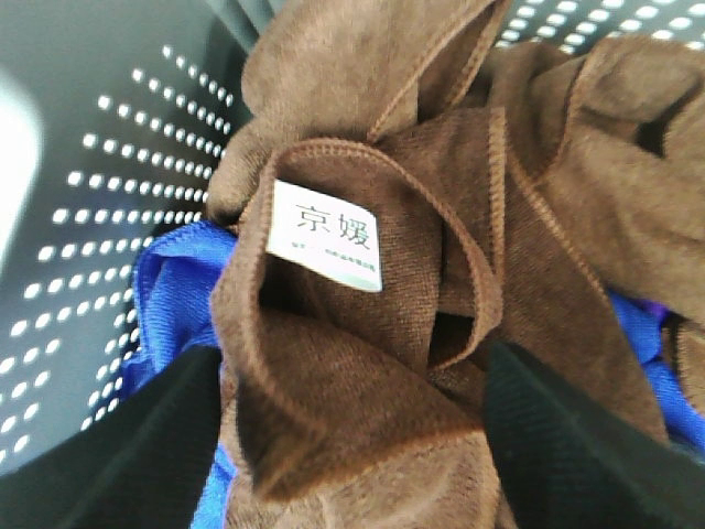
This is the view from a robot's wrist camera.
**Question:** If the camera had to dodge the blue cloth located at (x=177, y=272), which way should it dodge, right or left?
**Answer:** right

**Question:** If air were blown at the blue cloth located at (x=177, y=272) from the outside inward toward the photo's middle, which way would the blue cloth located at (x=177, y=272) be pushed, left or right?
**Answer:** right

